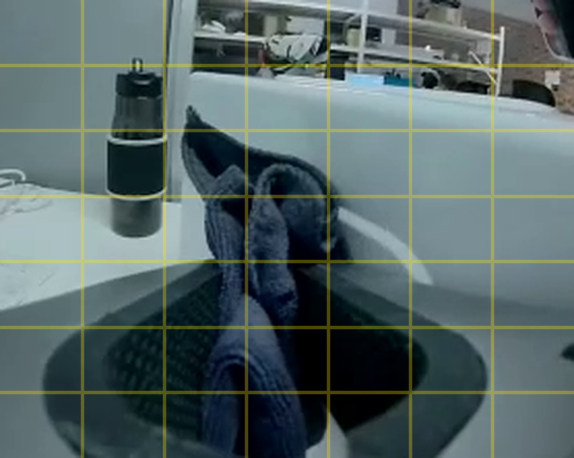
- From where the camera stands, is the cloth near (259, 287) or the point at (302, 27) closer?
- the cloth near (259, 287)
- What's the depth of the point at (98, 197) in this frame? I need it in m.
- approximately 0.57 m
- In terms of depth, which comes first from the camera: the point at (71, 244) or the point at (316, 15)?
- the point at (71, 244)
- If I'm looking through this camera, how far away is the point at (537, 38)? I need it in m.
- approximately 3.77 m
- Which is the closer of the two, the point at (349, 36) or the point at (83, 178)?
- the point at (83, 178)
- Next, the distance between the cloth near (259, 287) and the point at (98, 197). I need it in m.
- approximately 0.60 m
